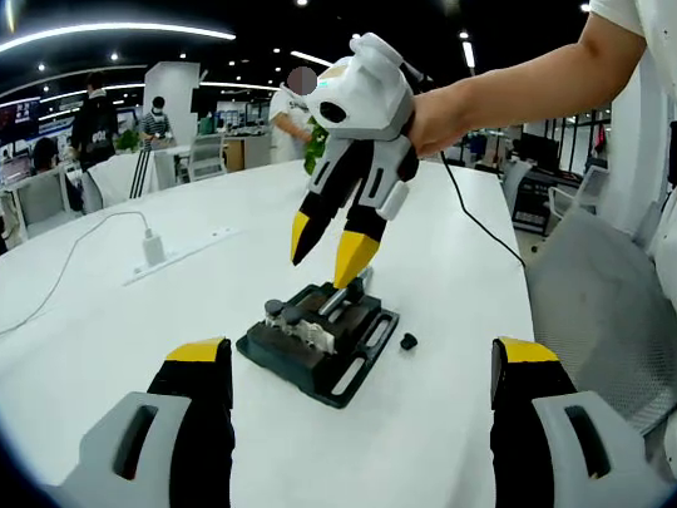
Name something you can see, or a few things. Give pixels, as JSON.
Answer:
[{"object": "office chair", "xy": [611, 301]}]

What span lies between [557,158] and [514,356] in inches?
136.77

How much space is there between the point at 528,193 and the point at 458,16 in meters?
3.003

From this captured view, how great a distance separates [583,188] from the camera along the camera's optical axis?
1437mm

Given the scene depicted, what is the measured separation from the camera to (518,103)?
0.172m

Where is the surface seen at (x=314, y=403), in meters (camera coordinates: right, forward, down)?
(-0.024, 0.217, 0.138)

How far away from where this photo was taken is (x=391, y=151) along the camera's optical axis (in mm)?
196

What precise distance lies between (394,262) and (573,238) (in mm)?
323

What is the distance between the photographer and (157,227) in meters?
0.560

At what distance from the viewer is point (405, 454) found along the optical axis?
0.547 ft

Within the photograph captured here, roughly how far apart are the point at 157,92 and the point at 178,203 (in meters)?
5.529

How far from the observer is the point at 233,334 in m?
0.289

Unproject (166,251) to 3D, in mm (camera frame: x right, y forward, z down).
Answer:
(-349, 455, 3)

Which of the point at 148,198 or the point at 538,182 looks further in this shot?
the point at 538,182

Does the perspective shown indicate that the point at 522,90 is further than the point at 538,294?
No

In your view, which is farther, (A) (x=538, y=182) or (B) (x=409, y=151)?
(A) (x=538, y=182)

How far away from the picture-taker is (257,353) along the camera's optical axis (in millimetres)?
240

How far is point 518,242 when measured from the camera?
2215mm
